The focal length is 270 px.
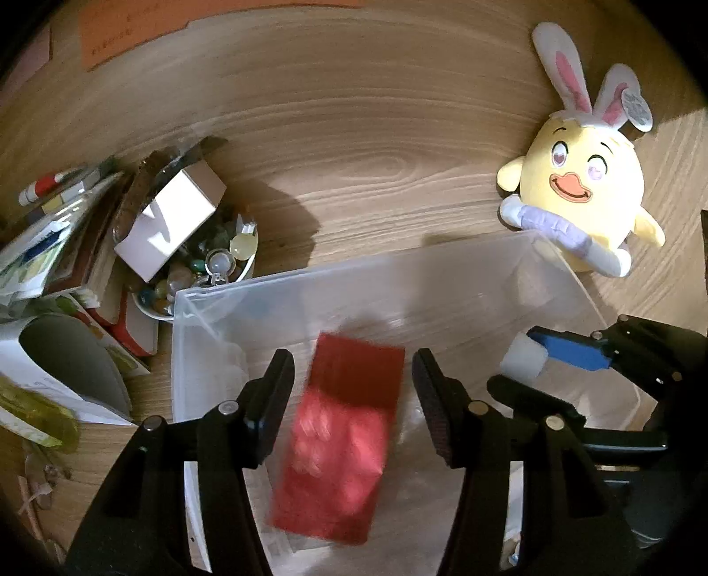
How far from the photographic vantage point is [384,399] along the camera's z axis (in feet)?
0.48

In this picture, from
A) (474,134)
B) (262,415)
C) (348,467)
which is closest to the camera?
(262,415)

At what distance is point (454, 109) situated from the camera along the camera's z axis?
8.10 inches

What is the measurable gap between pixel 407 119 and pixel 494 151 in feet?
0.42

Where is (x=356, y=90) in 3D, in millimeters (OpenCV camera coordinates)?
(2, -154, 172)

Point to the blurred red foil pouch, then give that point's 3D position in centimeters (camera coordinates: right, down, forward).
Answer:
(345, 439), at (-0.5, 8.6, 13.8)

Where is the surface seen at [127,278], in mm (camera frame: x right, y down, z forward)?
(-161, -7, 144)

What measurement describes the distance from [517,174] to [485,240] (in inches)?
7.02

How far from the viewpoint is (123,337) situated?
0.14 metres

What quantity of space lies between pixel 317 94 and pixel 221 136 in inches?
3.10

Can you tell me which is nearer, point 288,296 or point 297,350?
point 288,296

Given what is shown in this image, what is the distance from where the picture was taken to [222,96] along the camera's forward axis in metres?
0.14

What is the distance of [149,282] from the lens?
14.9cm

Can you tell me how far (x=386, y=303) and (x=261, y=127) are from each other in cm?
16.2

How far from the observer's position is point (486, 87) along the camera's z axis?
7.45 inches

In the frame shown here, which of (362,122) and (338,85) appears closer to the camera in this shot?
(338,85)

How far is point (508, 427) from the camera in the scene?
6.4 centimetres

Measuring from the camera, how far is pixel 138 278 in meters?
0.15
